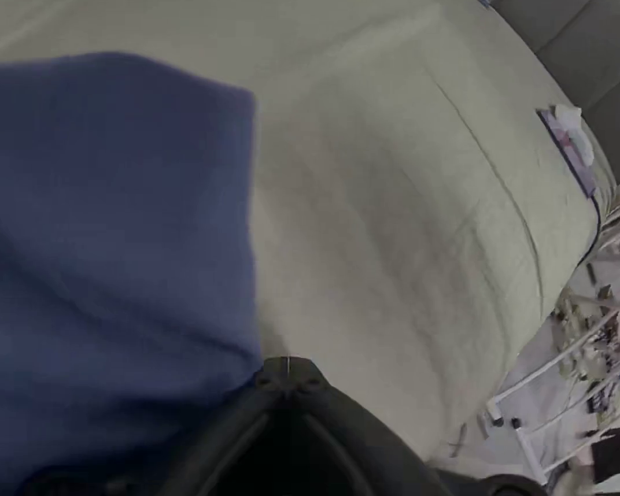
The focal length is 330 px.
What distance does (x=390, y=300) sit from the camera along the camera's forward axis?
0.149 m

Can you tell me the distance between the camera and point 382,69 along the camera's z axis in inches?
8.94

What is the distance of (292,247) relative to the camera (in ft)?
0.445

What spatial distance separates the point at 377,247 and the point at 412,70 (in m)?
0.190

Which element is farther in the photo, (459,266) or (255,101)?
(459,266)

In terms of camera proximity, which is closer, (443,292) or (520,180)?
(443,292)

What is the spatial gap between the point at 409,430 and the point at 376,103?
0.195 m

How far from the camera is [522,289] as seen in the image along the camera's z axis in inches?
8.25

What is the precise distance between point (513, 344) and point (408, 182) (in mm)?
130

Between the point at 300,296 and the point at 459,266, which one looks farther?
the point at 459,266

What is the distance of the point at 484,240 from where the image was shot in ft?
0.664

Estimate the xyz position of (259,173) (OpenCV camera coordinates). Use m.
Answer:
(-0.022, -0.033, 0.141)

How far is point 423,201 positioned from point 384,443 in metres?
0.148

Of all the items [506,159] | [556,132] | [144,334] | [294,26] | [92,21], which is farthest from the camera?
[556,132]

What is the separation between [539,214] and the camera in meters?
0.268

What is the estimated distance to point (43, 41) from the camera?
10.9cm

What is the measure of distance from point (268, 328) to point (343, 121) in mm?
124

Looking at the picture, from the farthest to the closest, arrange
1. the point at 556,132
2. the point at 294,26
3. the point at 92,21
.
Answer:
the point at 556,132
the point at 294,26
the point at 92,21

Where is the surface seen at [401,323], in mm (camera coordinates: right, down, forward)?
(43, 36, 148)

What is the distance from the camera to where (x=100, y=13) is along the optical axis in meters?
0.132

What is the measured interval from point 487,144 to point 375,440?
0.922ft

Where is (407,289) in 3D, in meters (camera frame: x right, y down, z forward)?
(0.048, 0.021, 0.156)

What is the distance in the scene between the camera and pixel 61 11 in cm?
12.0
